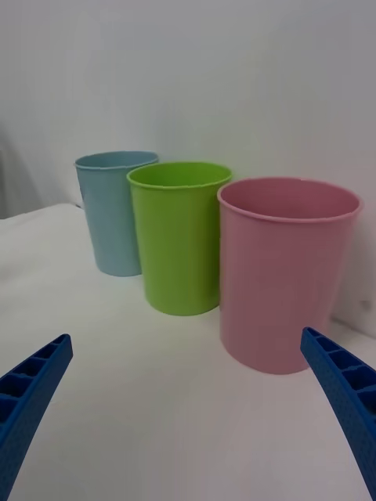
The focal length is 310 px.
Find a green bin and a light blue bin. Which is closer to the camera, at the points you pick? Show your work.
Green bin: pixel (178, 239), depth ≈ 44.2 cm
Light blue bin: pixel (113, 215), depth ≈ 55.6 cm
Compare the depths: 44.2 < 55.6
Answer: green bin
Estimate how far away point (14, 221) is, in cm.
90.8
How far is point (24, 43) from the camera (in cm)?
87.9
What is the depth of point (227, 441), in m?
0.325
